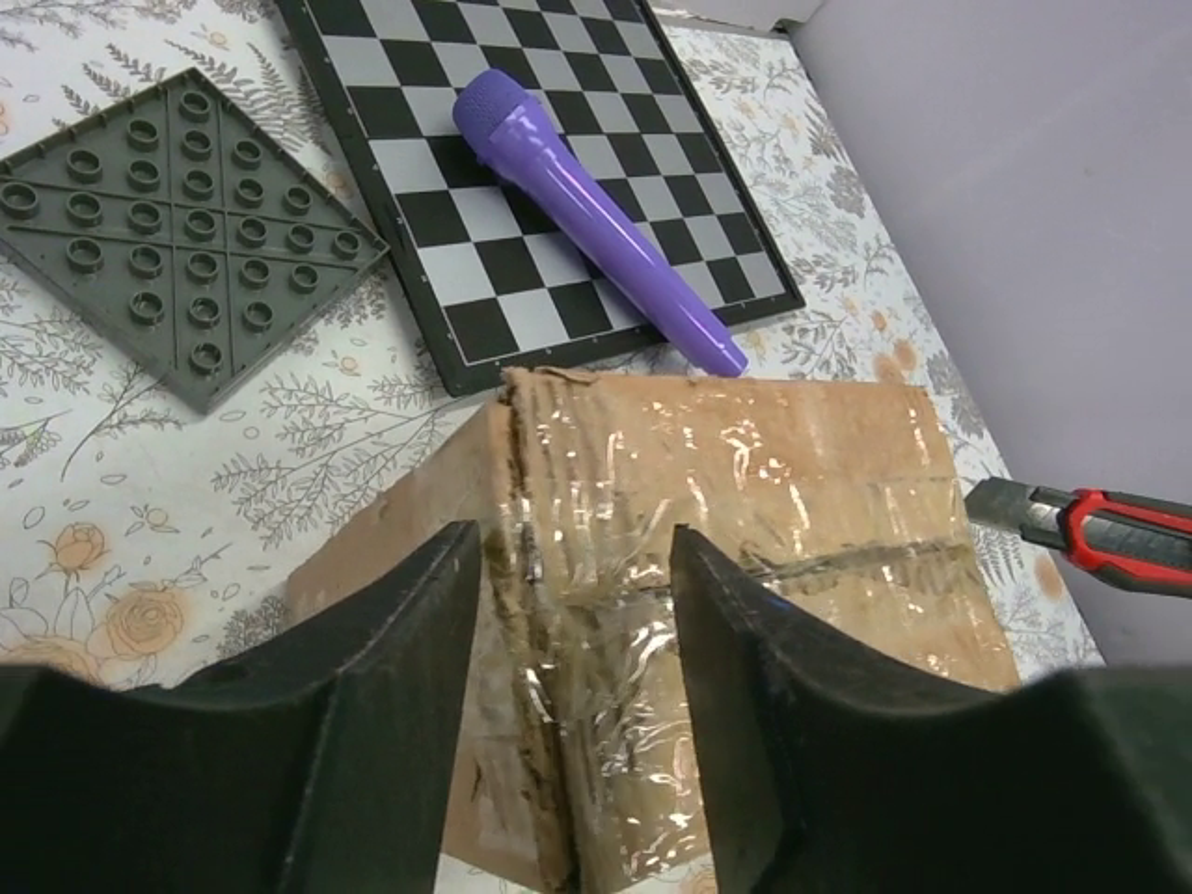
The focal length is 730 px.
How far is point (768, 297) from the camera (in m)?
0.544
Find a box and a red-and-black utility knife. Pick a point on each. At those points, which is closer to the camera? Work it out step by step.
Box: pixel (822, 483), depth ~ 19.9 cm
Red-and-black utility knife: pixel (1131, 541), depth ~ 24.5 cm
Comparison: 19.9 < 24.5
Closer to the camera: box
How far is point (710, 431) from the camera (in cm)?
18.3
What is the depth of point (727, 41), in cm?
68.1
